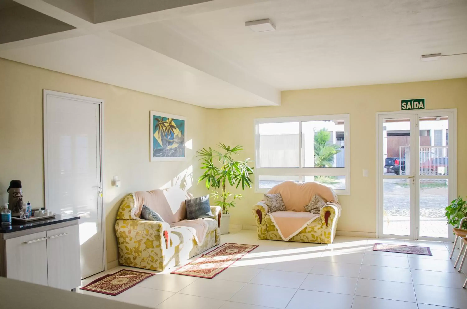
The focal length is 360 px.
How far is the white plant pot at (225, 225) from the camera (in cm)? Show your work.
Edges: (225, 213), (224, 234)
Physical size across the view ≈ 38.0 cm
Apparent size = √((225 − 224)² + (234 − 213)²) = 21 px
Distance from the camera = focal length × physical size ÷ apparent size = 360 × 38.0 ÷ 21 = 651.4 cm
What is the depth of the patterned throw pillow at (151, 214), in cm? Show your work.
Edges: (142, 207), (163, 221)
Physical size across the view ≈ 35.3 cm
Apparent size = √((163 − 142)² + (221 − 207)²) = 25 px
Distance from the camera = focal length × physical size ÷ apparent size = 360 × 35.3 ÷ 25 = 508.3 cm
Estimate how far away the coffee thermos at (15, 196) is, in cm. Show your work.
Edges: (14, 179), (16, 213)
Physical size across the view ≈ 31.2 cm
Apparent size = √((16 − 14)² + (213 − 179)²) = 34 px
Distance from the camera = focal length × physical size ÷ apparent size = 360 × 31.2 ÷ 34 = 330.4 cm
